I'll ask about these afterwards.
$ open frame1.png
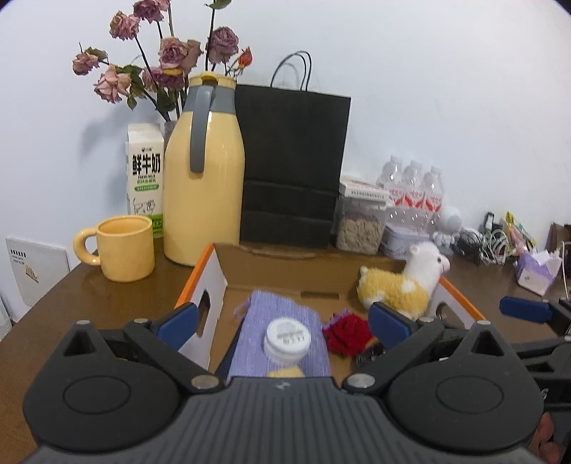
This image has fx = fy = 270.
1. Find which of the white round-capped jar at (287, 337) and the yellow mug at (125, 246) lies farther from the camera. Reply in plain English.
It's the yellow mug.
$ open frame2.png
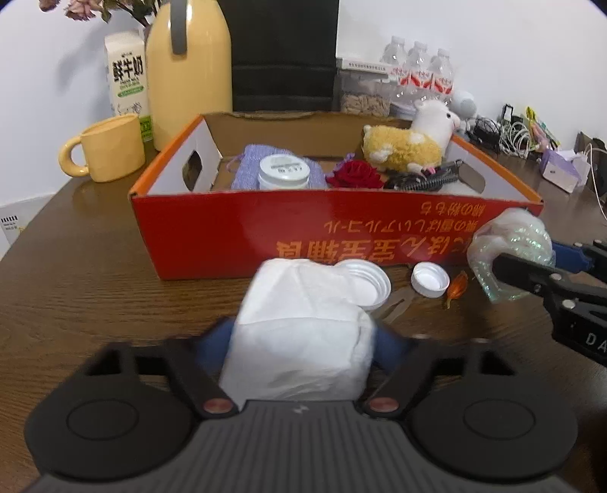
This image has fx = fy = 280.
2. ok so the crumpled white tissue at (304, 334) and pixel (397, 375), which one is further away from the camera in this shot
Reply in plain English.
The crumpled white tissue at (304, 334), by depth.
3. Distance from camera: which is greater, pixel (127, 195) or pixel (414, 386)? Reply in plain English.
Pixel (127, 195) sits farther back.
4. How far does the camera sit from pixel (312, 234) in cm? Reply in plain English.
Pixel (312, 234) sits about 17.6 centimeters away.
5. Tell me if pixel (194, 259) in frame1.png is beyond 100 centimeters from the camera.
No
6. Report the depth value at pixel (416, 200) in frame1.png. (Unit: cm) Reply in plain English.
Roughly 61.7 centimeters from the viewpoint.
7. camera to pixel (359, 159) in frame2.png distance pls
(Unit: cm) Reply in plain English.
Estimated at 38.1 centimeters.
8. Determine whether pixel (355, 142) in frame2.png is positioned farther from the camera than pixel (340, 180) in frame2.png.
Yes
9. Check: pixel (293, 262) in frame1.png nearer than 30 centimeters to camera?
No
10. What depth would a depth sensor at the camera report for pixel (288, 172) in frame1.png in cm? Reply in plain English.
It's about 52.9 centimeters away.
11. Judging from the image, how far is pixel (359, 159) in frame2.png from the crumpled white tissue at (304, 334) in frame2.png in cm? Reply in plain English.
~31.5 centimeters
